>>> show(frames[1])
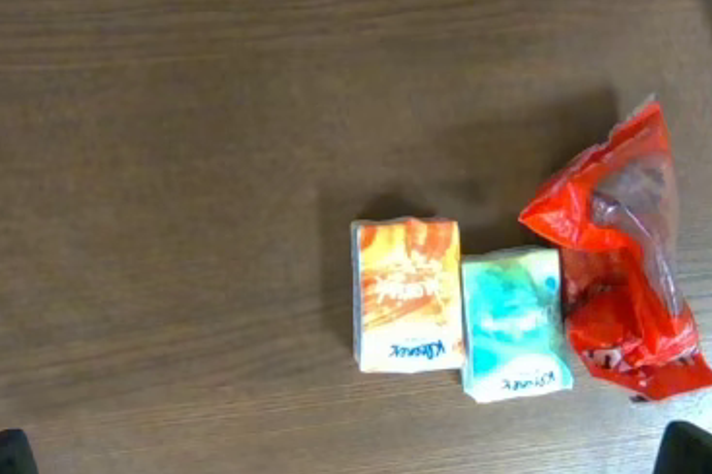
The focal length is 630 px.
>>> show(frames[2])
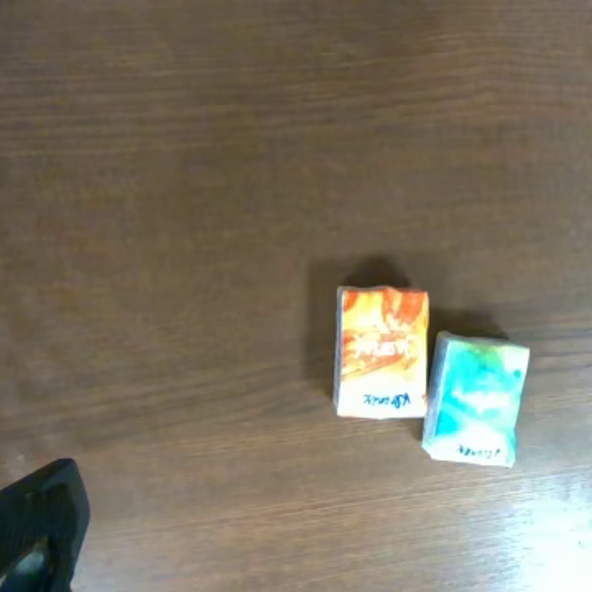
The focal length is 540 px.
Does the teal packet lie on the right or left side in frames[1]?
right
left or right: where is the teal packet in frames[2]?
right
